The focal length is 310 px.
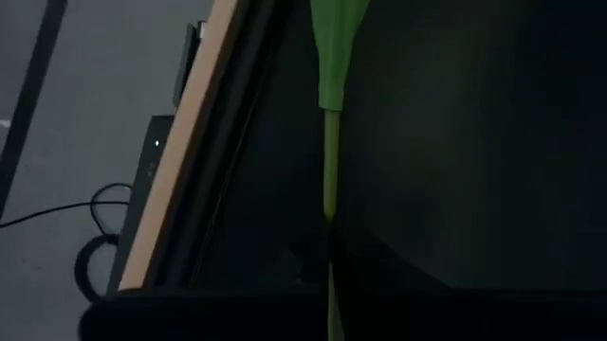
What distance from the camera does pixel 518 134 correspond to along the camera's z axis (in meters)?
0.156

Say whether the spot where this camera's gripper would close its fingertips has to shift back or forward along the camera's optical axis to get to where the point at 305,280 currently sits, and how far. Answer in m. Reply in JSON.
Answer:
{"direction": "back", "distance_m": 0.050}

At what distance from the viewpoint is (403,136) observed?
16.2cm

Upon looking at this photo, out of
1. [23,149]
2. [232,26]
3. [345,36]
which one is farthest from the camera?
[23,149]

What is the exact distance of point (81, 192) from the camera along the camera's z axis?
1.107 metres

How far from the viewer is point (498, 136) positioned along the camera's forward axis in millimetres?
157

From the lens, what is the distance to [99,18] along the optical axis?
1.083 metres

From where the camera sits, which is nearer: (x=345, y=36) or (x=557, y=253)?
(x=345, y=36)

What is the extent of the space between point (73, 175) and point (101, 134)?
0.186m

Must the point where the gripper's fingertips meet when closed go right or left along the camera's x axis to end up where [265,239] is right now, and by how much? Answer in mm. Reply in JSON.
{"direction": "left", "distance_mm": 32}

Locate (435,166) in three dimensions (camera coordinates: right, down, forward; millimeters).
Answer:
(68, -4, 161)

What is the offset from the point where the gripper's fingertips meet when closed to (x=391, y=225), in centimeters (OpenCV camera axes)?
(3.6, 0.9, 5.4)

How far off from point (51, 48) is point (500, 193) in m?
1.465

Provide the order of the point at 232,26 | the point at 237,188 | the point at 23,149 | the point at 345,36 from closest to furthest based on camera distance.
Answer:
the point at 345,36 < the point at 232,26 < the point at 237,188 < the point at 23,149

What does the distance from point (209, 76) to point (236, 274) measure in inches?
4.22

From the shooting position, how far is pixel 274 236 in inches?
6.68

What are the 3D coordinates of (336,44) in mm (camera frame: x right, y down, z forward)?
(10, -42, 99)

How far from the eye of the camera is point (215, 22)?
151mm

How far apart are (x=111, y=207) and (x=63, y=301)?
0.405 m

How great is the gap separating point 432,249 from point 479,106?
0.078 meters

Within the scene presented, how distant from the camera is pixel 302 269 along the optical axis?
6.5 centimetres

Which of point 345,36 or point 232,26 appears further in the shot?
point 232,26

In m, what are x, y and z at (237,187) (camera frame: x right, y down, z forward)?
(-0.038, 0.008, 0.171)

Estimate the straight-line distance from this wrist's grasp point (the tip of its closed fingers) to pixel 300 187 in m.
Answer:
0.060

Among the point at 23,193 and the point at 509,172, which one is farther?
the point at 23,193

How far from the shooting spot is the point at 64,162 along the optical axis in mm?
1110

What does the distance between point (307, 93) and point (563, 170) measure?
0.449 ft
